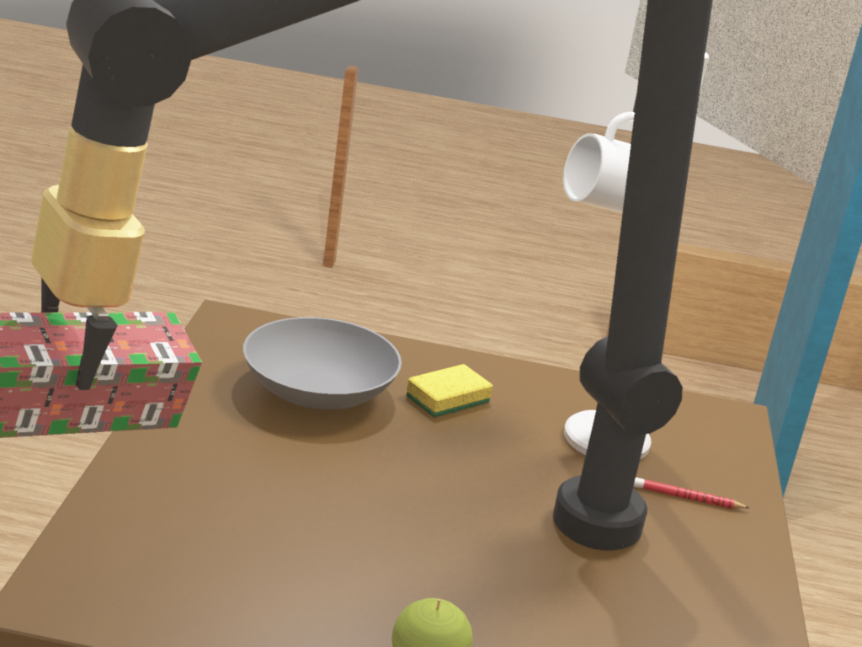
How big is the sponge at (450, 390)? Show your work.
True size ≈ 9.1 cm
Edges: (413, 400), (486, 381)
Size in the image = √((486 − 413)² + (400 − 381)²) = 75 px
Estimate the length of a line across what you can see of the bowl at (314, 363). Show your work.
True size ≈ 17.7 cm
Edges: (247, 363), (401, 363)
Size in the image = 401 − 247 = 154 px
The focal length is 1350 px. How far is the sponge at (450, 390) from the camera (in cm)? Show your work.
Depth = focal length × true size / size in the image = 1350 × 9.1 / 75 = 163.8 cm
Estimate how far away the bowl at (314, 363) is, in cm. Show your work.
Depth = focal length × true size / size in the image = 1350 × 17.7 / 154 = 155.2 cm
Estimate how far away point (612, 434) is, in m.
1.328
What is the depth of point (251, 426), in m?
1.483
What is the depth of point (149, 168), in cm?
466.1
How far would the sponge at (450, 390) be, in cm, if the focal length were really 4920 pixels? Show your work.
Depth = focal length × true size / size in the image = 4920 × 9.1 / 75 = 597.0 cm
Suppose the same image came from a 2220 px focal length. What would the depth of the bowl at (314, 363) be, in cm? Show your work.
Depth = focal length × true size / size in the image = 2220 × 17.7 / 154 = 255.2 cm
